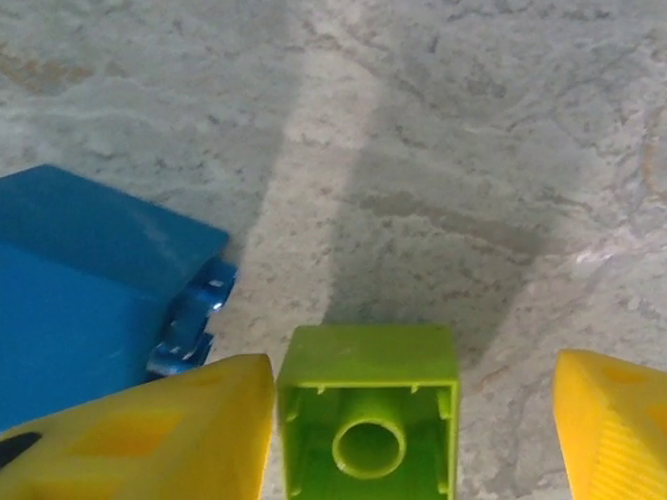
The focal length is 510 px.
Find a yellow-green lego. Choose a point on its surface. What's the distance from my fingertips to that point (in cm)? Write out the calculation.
Where the fingertips would meet: pixel (410, 380), depth ≈ 9.3 cm
Yellow-green lego: pixel (368, 397), depth ≈ 9.2 cm
Ahead = object depth − fingertip depth = 9.2 − 9.3 = -0.1 cm
Right of the fingertips ≈ -0.8 cm
Down from the fingertips ≈ 0.3 cm
Total distance = √(ahead² + right² + down²) = √((-0.1)² + (-0.8)² + 0.3²) = 0.9 cm
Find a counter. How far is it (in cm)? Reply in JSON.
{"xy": [501, 70], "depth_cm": 9.8}
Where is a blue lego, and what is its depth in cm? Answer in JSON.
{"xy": [72, 292], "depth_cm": 7.4}
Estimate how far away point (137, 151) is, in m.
0.100
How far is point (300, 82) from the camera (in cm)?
9.7
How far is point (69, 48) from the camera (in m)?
0.095
